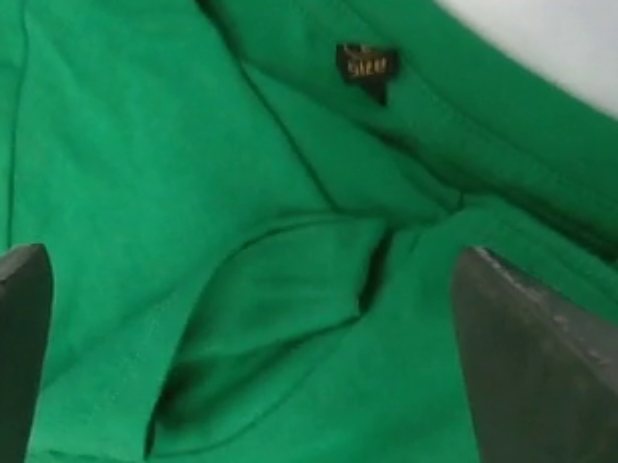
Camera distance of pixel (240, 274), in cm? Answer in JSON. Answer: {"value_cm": 23.3}
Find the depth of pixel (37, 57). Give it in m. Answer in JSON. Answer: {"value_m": 0.258}
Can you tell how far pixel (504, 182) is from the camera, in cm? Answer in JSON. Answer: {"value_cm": 19.7}
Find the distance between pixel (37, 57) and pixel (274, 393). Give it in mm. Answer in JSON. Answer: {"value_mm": 135}
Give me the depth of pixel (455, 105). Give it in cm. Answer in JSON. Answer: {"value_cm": 20.0}
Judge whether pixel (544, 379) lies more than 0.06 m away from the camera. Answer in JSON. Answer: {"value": true}
